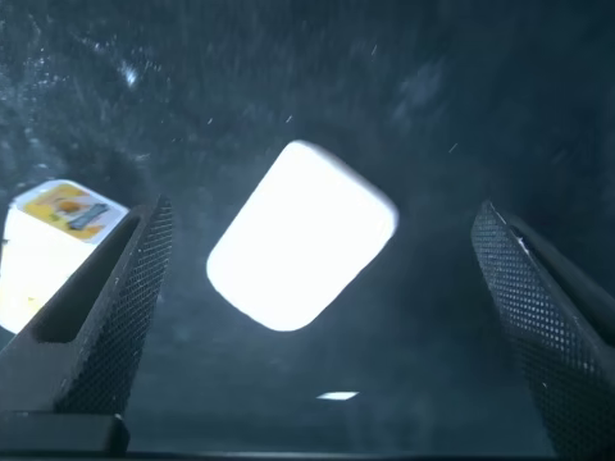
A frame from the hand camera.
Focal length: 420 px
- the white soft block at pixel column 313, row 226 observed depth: 18.3 centimetres
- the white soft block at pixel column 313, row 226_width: 5.9 centimetres
